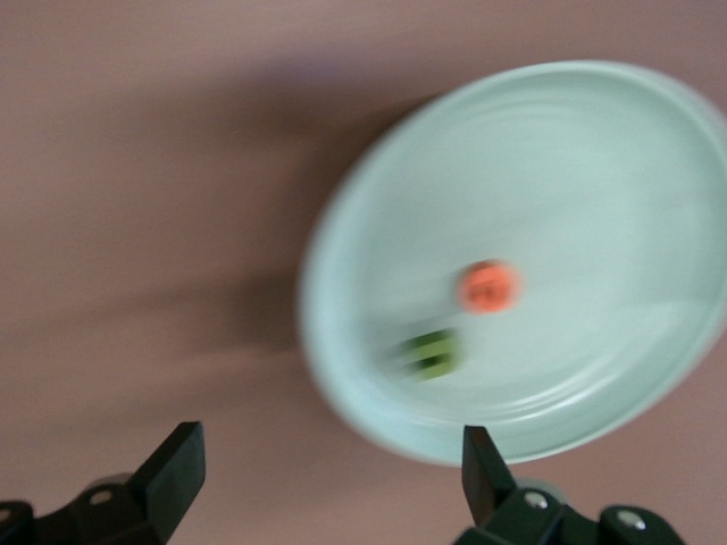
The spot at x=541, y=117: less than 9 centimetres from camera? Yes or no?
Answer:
no
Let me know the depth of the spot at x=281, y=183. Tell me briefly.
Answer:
The depth of the spot at x=281, y=183 is 18.9 centimetres.
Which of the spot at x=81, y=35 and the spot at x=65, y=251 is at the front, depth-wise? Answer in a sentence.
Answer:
Of the spot at x=81, y=35 and the spot at x=65, y=251, the one in front from the camera's view is the spot at x=81, y=35.
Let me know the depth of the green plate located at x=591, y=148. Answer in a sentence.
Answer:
Measured from the camera, the green plate located at x=591, y=148 is 18.7 centimetres away.
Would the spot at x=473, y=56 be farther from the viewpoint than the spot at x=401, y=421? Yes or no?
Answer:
no
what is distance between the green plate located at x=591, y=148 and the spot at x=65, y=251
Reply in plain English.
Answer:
Straight-line distance, the green plate located at x=591, y=148 to the spot at x=65, y=251: 23.5 centimetres.
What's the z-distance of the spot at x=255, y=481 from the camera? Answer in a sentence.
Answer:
The camera sees the spot at x=255, y=481 at a depth of 26.6 centimetres.
